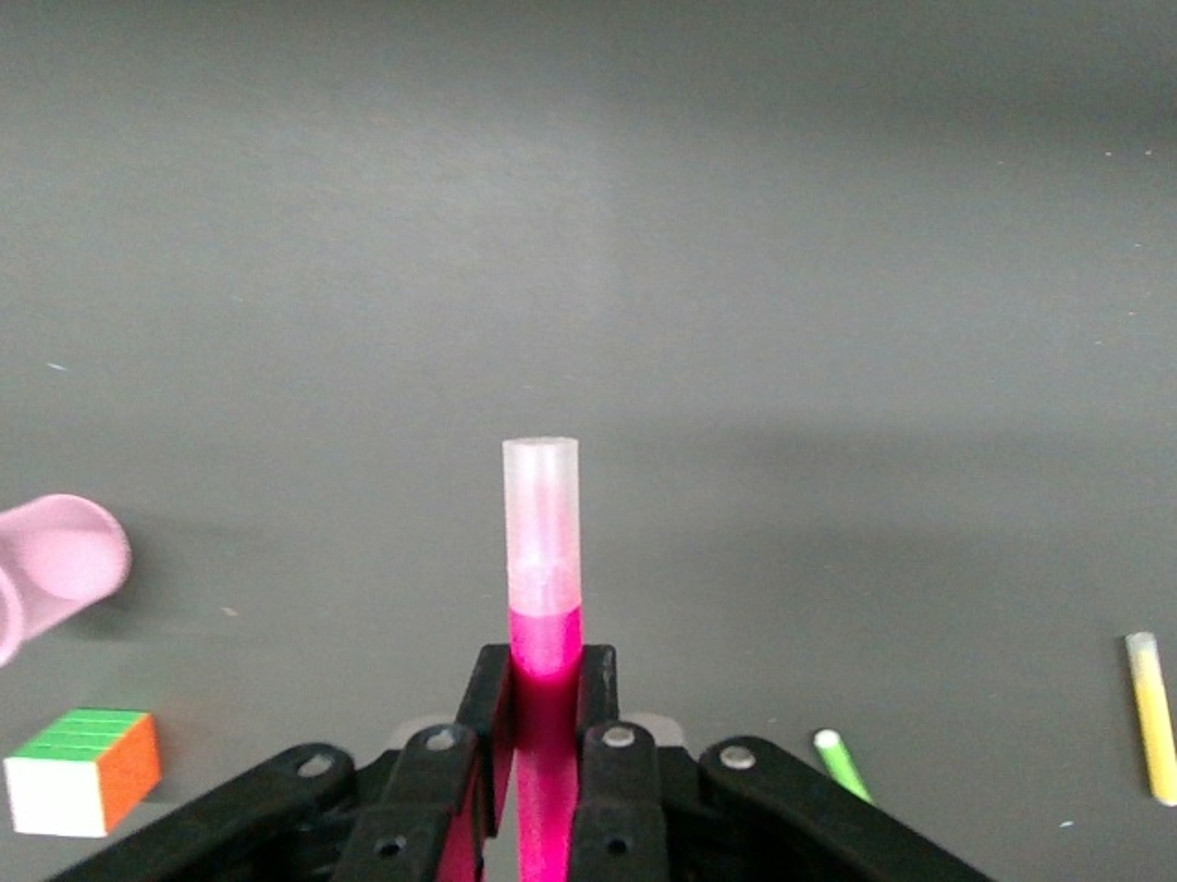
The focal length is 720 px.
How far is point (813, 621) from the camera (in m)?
0.493
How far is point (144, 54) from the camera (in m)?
0.434
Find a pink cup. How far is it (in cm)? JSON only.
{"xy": [61, 563], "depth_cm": 45.3}
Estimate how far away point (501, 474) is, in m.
0.482
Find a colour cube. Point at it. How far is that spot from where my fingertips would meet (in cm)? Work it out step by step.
Where the fingertips would meet: pixel (549, 718), depth ≈ 16.4 cm
Colour cube: pixel (83, 770), depth ≈ 48.4 cm
Ahead = object depth - fingertip depth = 48.4 - 16.4 = 32.0 cm
Right of the fingertips ≈ -33.9 cm
Down from the fingertips ≈ 15.9 cm
Straight-line distance = sqrt(ahead^2 + right^2 + down^2) = sqrt(32.0^2 + (-33.9)^2 + 15.9^2) = 49.3 cm
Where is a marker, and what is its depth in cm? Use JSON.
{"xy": [543, 535], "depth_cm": 14.3}
